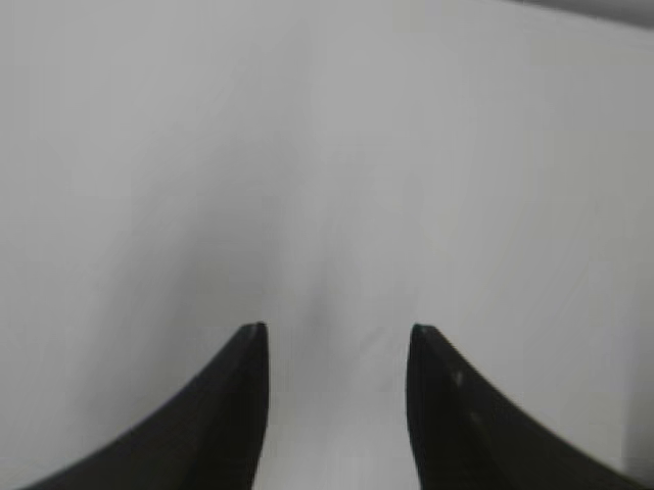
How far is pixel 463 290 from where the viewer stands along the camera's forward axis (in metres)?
0.229

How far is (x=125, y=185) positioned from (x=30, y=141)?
0.155 ft

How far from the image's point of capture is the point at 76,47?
245 millimetres

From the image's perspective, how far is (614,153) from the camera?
0.860 ft

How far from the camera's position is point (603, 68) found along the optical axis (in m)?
0.280

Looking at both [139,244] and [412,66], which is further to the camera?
[412,66]

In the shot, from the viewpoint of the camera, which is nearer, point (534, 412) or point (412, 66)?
point (534, 412)

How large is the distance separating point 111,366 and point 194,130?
0.365 feet

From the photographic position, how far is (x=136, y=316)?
0.684ft

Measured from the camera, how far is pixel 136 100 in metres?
0.240

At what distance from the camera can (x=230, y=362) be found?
95mm

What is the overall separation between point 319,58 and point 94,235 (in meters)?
0.139

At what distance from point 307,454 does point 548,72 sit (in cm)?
22.9

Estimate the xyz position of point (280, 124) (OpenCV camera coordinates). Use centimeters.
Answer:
(-2.4, -5.2, 24.5)

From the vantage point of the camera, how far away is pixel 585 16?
29.1cm

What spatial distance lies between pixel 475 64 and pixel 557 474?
0.244m

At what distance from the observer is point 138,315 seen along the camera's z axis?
20.9 cm

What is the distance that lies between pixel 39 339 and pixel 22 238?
4.4cm

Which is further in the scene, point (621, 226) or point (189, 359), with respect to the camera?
point (621, 226)

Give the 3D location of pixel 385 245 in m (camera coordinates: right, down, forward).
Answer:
(0.026, 0.007, 0.231)

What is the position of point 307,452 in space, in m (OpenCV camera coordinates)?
(-0.009, 0.088, 0.200)
